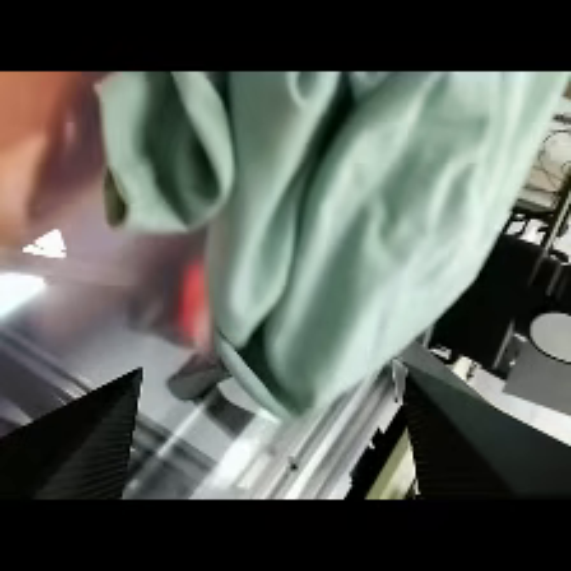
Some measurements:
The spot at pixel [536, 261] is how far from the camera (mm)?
587 mm.

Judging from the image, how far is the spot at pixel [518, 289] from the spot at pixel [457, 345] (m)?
0.098 m.

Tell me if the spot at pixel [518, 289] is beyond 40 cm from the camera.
Yes.

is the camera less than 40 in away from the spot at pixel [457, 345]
Yes.

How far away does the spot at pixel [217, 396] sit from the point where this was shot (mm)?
284 mm.

